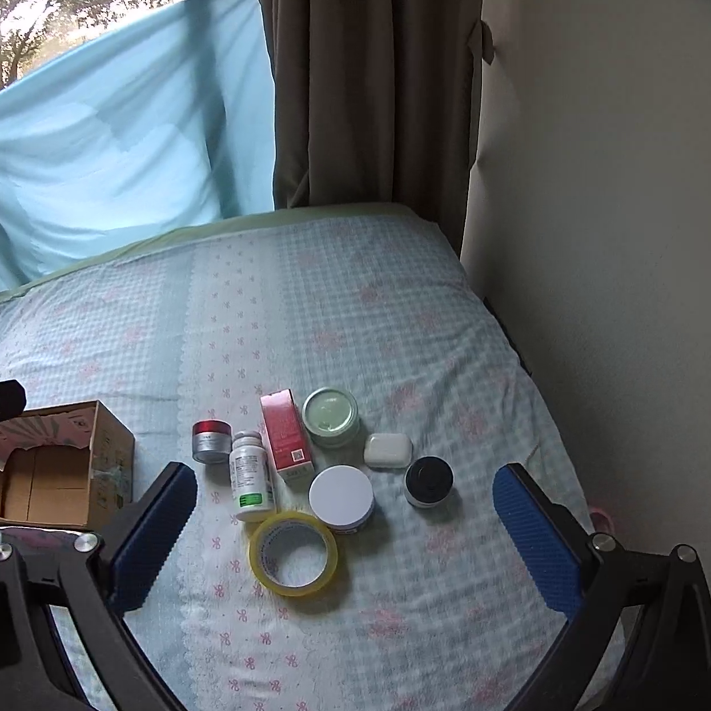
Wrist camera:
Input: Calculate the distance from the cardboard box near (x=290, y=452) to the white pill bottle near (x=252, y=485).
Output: 6cm.
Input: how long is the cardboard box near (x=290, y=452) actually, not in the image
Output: 11cm.
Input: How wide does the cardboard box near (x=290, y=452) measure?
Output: 4cm.
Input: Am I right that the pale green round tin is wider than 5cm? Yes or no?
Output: Yes.
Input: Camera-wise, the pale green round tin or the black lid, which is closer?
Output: The black lid.
